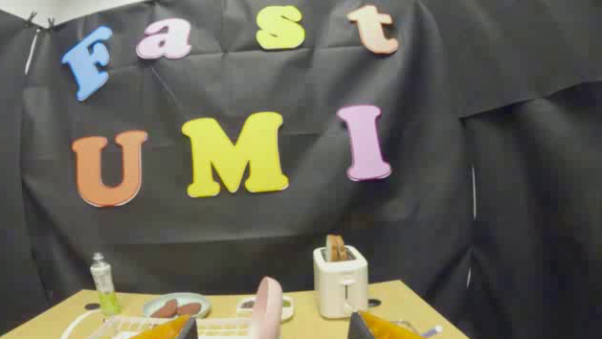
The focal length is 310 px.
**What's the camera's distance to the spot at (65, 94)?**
91.5 cm

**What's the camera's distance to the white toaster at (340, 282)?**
65.8 cm

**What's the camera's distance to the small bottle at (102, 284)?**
63.9 cm

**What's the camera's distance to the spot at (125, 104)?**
94.3 cm

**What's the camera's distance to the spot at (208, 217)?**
94.2 cm

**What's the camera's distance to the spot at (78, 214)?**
87.4 cm

